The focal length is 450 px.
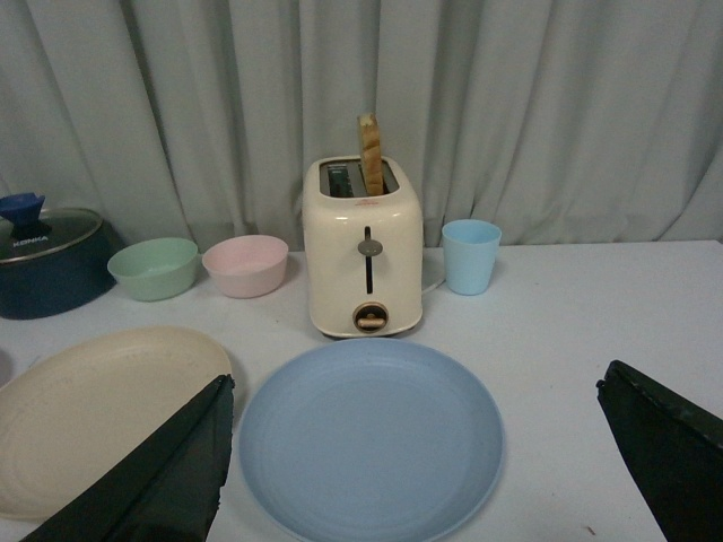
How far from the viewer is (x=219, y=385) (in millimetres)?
96

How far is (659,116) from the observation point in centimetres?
60.4

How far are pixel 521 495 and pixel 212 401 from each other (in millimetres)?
336

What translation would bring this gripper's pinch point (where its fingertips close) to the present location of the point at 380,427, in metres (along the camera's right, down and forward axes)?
(0.009, 0.114, 0.304)

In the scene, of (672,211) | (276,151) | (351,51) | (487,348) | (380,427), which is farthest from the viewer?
(672,211)

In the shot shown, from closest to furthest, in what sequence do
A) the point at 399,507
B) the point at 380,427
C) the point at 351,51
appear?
1. the point at 399,507
2. the point at 380,427
3. the point at 351,51

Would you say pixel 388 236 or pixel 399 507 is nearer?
pixel 399 507

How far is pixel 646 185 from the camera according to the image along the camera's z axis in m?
0.661

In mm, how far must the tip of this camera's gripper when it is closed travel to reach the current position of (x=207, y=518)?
47

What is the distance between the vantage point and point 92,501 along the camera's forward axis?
0.064m

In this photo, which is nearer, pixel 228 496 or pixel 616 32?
pixel 228 496

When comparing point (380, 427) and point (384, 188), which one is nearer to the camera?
point (380, 427)

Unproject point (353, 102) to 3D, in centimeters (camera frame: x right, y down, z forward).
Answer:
(-1.2, -22.7, 58.3)

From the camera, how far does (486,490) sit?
331 mm

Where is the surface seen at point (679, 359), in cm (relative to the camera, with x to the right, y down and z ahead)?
(34.7, 9.1, 48.6)

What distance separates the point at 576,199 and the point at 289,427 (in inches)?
20.83

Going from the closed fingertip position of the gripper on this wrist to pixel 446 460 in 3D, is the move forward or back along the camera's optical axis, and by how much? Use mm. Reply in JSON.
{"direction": "forward", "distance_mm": 272}

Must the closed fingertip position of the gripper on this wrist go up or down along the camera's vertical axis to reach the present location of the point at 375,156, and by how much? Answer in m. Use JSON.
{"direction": "up", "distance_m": 0.155}

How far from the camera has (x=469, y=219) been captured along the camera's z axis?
68.4cm

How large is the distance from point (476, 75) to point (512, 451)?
441 mm

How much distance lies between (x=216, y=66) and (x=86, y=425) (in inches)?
16.81

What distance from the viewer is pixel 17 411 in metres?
0.426

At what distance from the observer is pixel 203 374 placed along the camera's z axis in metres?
0.469

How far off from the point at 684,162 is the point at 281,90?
576 millimetres

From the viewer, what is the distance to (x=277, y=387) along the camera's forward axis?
1.423 feet

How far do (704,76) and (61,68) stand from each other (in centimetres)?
80.9

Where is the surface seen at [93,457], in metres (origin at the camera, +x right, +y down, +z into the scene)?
(-0.233, 0.158, 0.387)
